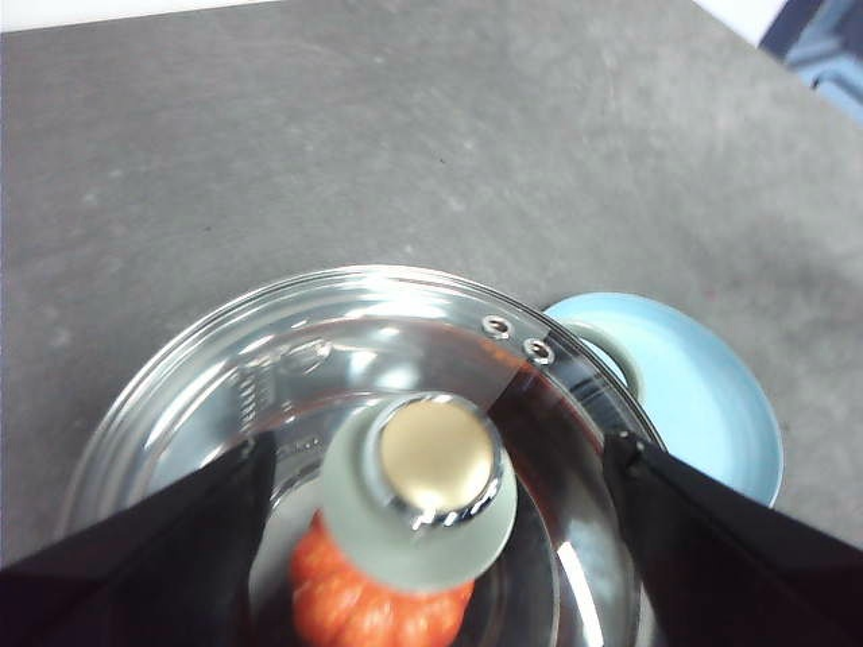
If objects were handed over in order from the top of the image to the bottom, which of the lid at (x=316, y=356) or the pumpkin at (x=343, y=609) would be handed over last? the pumpkin
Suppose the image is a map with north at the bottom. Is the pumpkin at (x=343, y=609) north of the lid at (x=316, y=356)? yes
